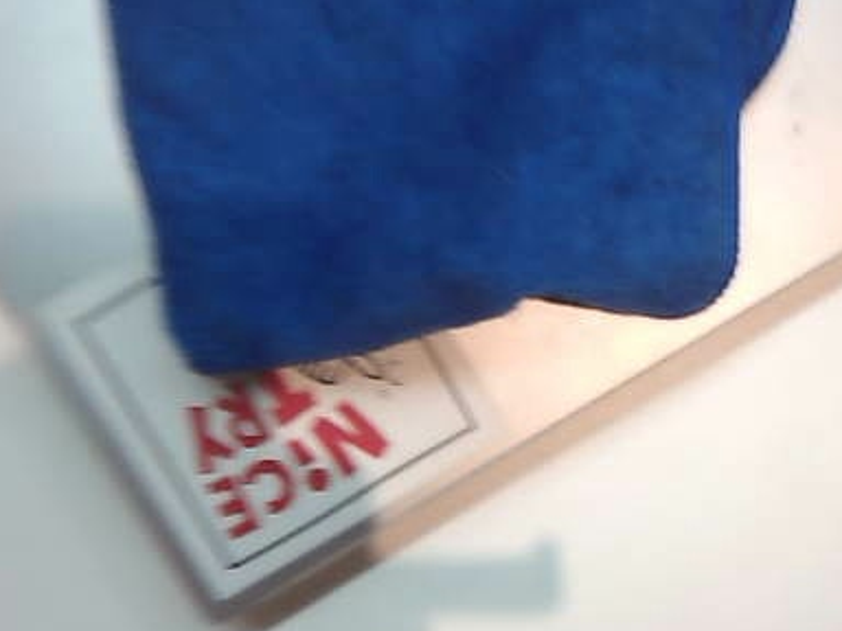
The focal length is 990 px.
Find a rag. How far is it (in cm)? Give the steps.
Pixel: (433, 60)
Endpoints: (121, 105), (788, 28)
Apparent size = √((788 - 121)² + (105 - 28)²) = 671 px
True size ≈ 16.4 cm
Distance = focal length × true size / apparent size = 990 × 16.4 / 671 = 24.2 cm
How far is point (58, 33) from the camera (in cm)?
26.0
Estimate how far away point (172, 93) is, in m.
0.239
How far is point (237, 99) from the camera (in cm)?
24.0
